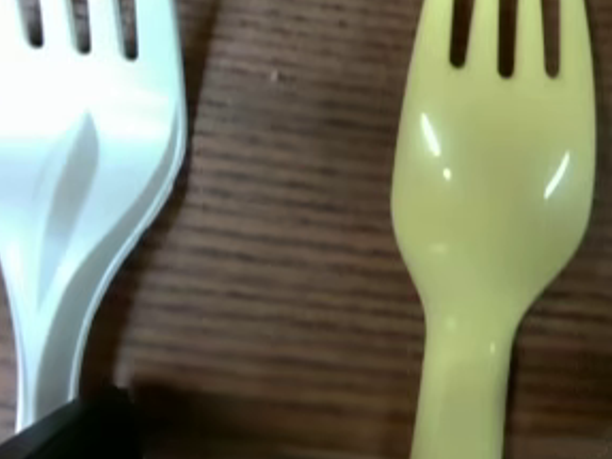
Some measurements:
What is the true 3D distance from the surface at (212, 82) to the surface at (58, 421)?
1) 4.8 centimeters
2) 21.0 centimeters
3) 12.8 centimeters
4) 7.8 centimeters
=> 1
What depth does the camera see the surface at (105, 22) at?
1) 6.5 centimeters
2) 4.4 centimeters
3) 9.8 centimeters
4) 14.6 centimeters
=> 3
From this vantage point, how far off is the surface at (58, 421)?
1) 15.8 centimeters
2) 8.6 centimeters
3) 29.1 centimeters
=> 2
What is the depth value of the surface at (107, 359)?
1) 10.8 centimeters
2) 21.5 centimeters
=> 1
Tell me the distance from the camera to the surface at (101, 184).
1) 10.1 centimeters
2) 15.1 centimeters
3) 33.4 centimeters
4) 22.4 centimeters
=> 1
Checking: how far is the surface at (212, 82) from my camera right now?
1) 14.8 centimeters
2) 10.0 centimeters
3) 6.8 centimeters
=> 2
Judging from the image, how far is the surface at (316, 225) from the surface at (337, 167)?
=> 0.9 centimeters
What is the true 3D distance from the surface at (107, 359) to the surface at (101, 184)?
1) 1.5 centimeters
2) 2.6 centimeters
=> 2
